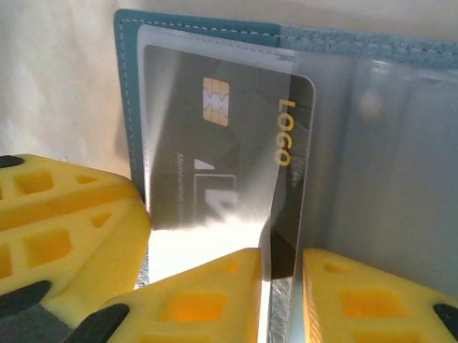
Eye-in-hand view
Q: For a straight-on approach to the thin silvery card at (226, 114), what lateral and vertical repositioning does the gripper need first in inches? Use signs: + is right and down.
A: [-0.6, -1.4]
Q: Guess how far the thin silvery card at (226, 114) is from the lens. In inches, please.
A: 3.7
